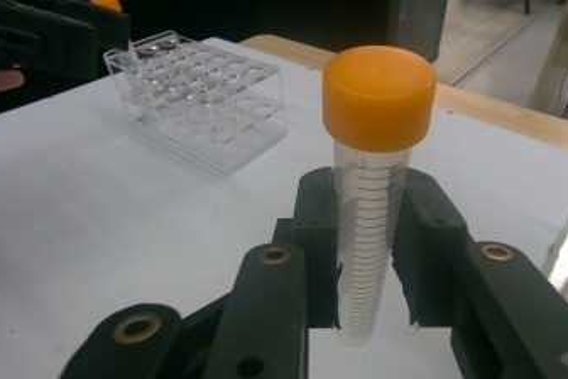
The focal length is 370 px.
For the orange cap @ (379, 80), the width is 0.7 inches.
